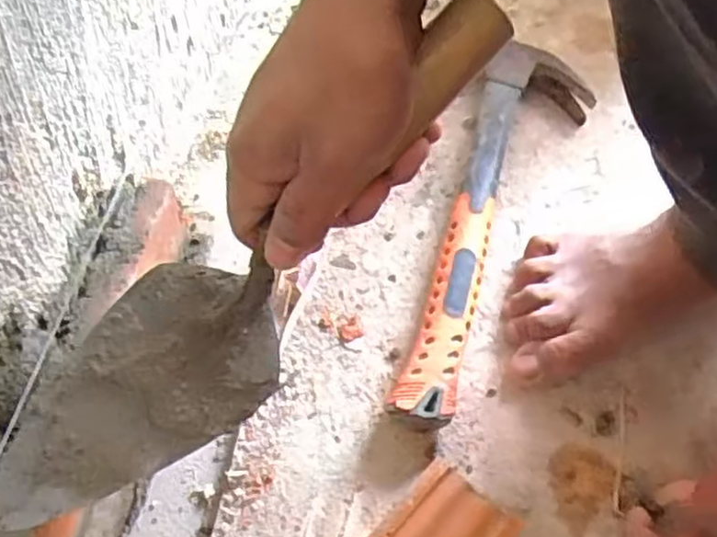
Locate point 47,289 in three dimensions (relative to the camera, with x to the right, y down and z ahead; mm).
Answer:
(-158, 11, 365)

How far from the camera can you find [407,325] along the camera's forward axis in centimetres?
46.4

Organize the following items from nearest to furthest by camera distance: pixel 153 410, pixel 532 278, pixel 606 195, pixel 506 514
pixel 153 410, pixel 506 514, pixel 532 278, pixel 606 195

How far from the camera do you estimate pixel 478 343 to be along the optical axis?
1.518 feet

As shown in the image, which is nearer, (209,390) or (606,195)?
(209,390)

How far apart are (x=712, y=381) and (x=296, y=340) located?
261 millimetres

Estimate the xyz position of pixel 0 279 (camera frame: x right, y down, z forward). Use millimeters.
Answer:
(-160, 5, 320)

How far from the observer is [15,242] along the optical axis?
1.065ft

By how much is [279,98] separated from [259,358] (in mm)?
134

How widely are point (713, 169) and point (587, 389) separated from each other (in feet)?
0.518

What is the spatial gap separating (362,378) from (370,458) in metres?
0.049

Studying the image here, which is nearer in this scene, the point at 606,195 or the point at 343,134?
the point at 343,134

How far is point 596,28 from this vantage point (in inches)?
24.00

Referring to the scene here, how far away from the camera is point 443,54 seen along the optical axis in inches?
11.68

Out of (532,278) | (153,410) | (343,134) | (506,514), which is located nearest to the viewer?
(343,134)

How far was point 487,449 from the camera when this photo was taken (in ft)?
1.402

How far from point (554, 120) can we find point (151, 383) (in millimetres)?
363

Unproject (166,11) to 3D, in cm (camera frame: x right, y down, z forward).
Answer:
(-11.5, -15.4, 43.8)

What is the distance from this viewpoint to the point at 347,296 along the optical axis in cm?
47.1

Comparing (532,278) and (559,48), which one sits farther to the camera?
(559,48)

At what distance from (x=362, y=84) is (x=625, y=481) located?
284 millimetres

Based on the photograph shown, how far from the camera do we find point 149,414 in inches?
13.41

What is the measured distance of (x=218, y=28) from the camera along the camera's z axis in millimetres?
546
